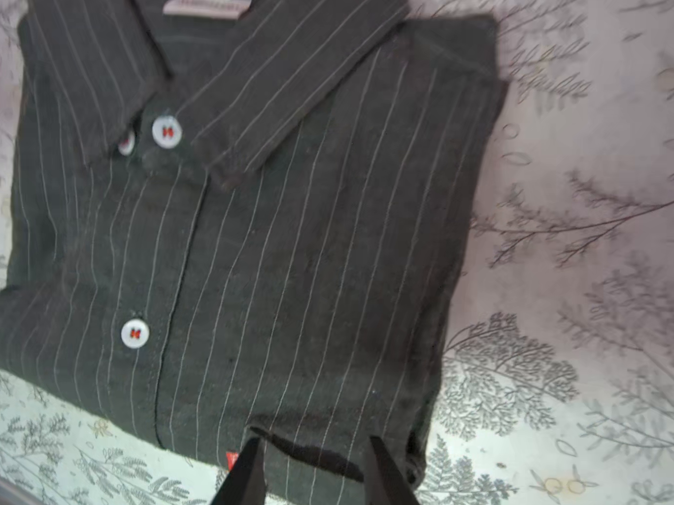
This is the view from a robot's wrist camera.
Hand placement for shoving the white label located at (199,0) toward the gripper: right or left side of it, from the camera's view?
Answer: left
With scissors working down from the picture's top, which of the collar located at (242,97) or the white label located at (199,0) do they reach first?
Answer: the white label
